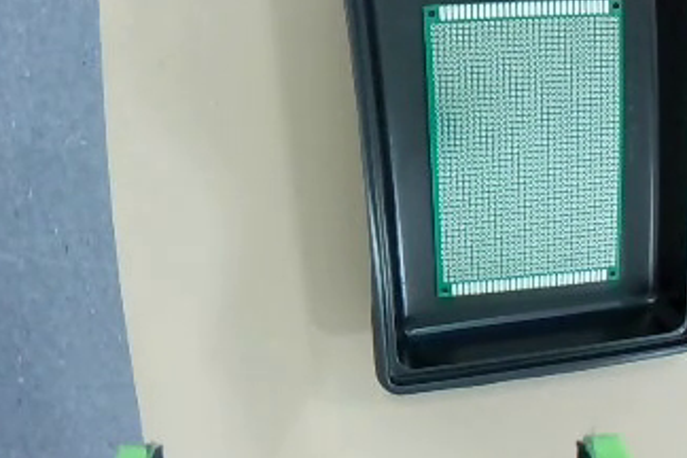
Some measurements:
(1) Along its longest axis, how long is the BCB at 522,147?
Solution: approx. 0.119 meters
